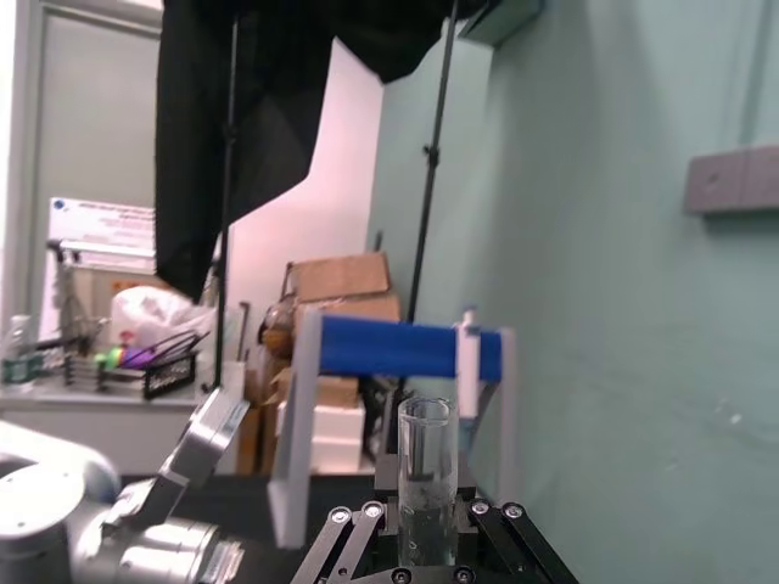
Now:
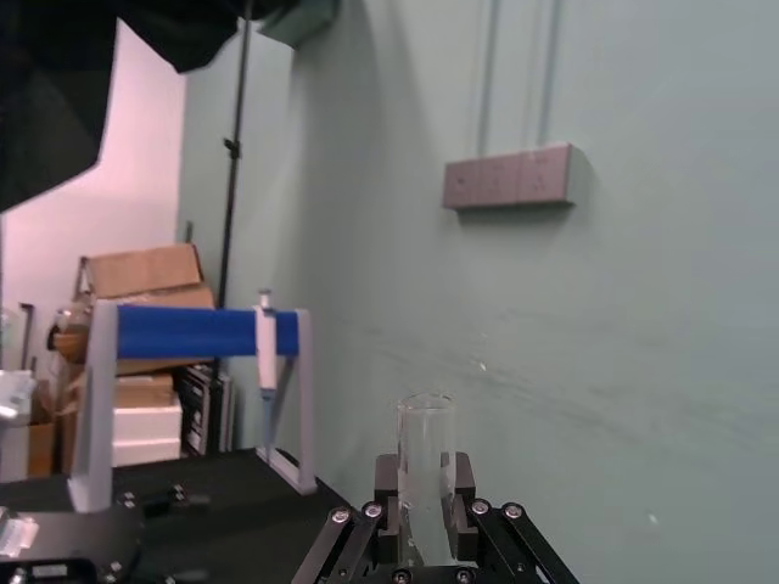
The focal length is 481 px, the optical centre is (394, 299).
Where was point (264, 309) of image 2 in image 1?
[468, 328]
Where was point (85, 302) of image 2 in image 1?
[289, 304]
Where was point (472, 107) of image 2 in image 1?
[732, 85]
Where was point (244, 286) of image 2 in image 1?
[429, 296]
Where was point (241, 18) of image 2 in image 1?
[446, 21]
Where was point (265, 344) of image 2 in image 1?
[467, 367]
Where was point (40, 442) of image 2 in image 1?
[248, 428]
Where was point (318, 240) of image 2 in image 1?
[513, 250]
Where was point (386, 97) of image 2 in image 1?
[604, 88]
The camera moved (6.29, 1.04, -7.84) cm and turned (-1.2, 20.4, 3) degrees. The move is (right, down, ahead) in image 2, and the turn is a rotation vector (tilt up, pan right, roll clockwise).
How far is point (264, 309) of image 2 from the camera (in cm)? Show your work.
Same point in image 1: (468, 328)
Lens distortion: small
Corrected for the turn = (468, 328) rotated by (1.2, -20.4, -3) degrees = (296, 319)
Disparity in x = 296 - 264 = 32 px
Pixels from centre = 296 - 394 = -98 px
Depth = (focal length · move right - pixels from centre · move ahead) / disparity = (481 · 6.29 - (-98) · (-7.84)) / 32 = (3025.49 - 768.32) / 32 = 2257.17 / 32 = 70.5 cm
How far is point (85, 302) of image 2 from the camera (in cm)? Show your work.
Same point in image 1: (289, 304)
Lens distortion: small
Corrected for the turn = (289, 304) rotated by (1.2, -20.4, -3) degrees = (85, 305)
Disparity in y = 305 - 302 = 3 px, too small to triangulate
Depth by eye ≈ 185.1 cm
